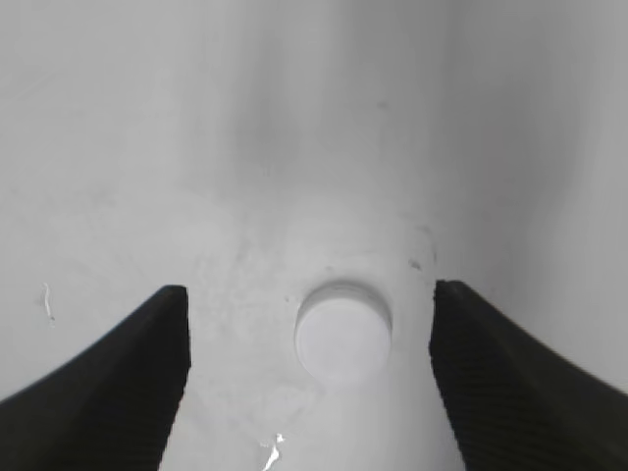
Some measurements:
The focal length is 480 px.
Find the distance between the point at (209, 221) and the camera.
[a] 124 mm [b] 197 mm

[b]

Report the point-to-point distance between the point at (574, 150) and the point at (209, 221).
[a] 33 mm [b] 292 mm [c] 141 mm [d] 68 mm

[c]

Quick one: depth of the point at (574, 150)?
[a] 335 mm [b] 175 mm

[b]

Is the camera more than 420 mm away from the point at (315, 59)?
[a] Yes [b] No

[b]

Between the point at (153, 442) and the point at (548, 203), which is nearer the lens?
[a] the point at (153, 442) [b] the point at (548, 203)

[a]

Taking depth into account, what's the distance between the point at (79, 228) and the point at (315, 59)?
[a] 493 mm [b] 243 mm [c] 120 mm [d] 997 mm

[c]

What's the camera depth reading for the point at (79, 228)?
[a] 49 mm [b] 100 mm [c] 414 mm [d] 204 mm

[d]

